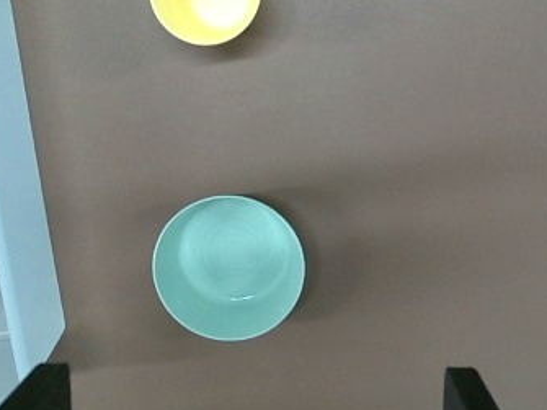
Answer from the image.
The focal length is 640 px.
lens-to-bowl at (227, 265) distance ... 54 cm
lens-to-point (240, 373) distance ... 57 cm
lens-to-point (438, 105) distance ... 50 cm
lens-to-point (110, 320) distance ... 57 cm
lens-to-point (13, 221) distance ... 47 cm
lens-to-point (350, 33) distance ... 49 cm
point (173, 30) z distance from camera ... 46 cm
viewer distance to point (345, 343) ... 56 cm
